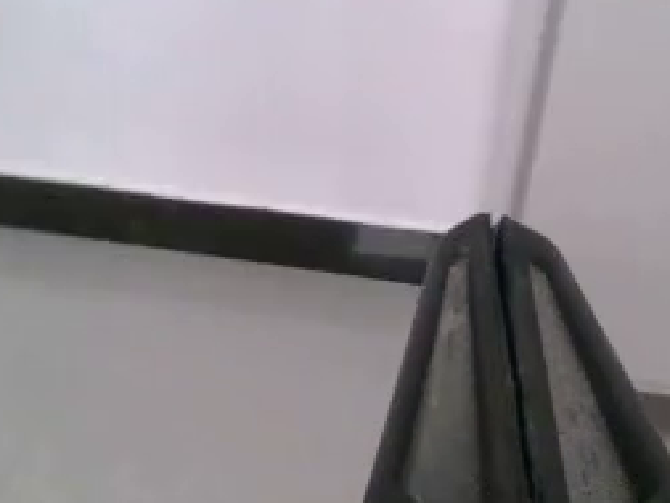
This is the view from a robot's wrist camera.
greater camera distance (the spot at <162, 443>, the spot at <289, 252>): the spot at <289, 252>
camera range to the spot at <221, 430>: 763 mm
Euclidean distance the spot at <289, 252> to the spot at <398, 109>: 198 mm
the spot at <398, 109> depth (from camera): 800 mm
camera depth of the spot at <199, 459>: 741 mm
